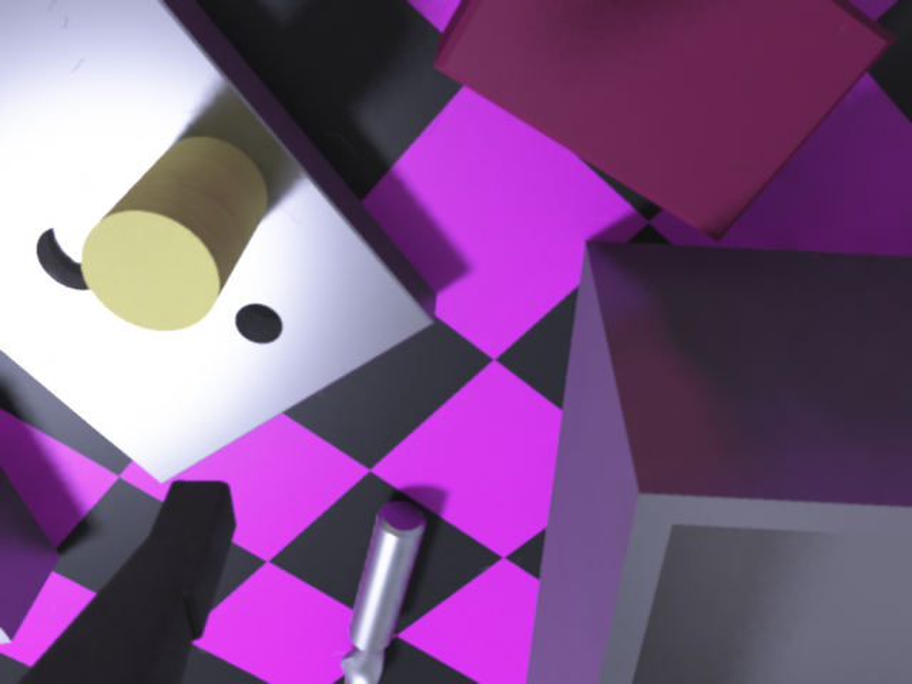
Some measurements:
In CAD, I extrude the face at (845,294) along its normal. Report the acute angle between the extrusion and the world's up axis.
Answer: 90 degrees
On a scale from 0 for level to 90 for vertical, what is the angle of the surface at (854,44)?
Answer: 0 degrees
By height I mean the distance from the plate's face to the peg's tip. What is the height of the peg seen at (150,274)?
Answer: 3 cm
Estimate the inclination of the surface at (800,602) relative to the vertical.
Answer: 90 degrees
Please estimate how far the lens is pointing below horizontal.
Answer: 57 degrees
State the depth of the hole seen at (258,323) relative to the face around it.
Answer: 1 cm
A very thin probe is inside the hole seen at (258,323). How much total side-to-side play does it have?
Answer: 1 cm
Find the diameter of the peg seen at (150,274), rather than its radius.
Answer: 2 cm
